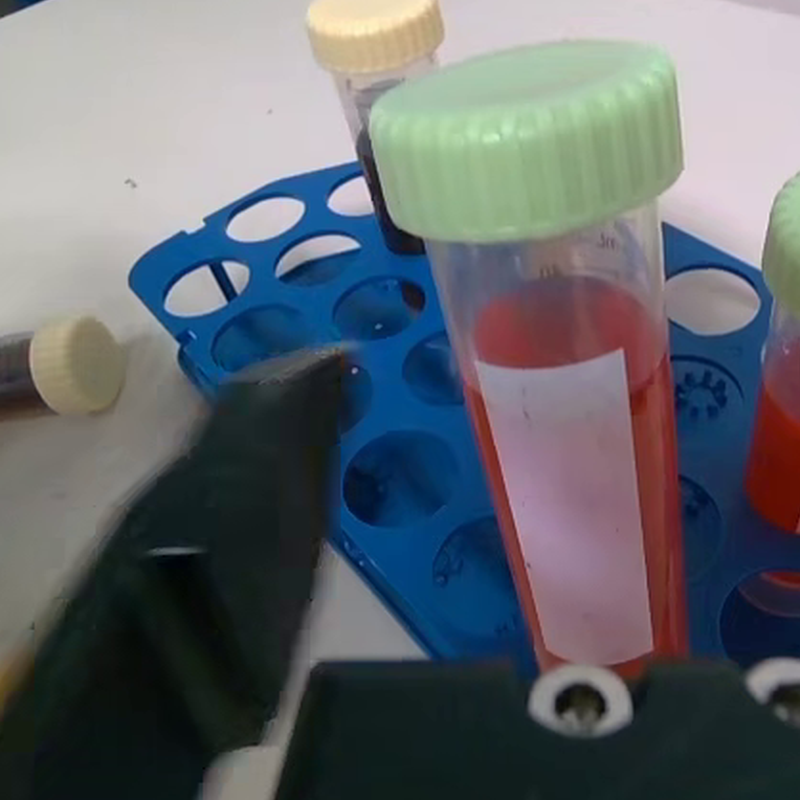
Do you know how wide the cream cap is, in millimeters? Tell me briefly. I'd say 31 millimeters.
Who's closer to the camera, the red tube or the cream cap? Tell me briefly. Pretty sure it's the red tube.
